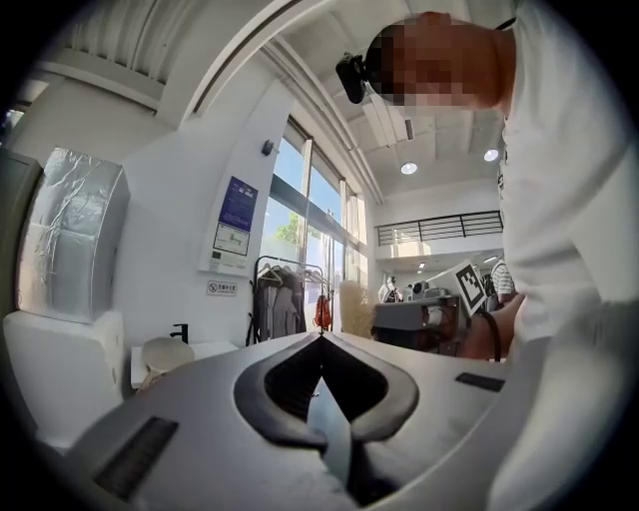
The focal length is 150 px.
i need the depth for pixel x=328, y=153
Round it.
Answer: Roughly 3.2m from the viewpoint.
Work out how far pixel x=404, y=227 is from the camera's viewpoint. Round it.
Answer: 4.5m from the camera.
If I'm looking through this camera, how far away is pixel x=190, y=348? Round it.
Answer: Estimated at 0.7m.
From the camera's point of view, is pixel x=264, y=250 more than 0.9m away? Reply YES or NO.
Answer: YES
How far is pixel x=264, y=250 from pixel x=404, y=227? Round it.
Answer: About 4.5m.
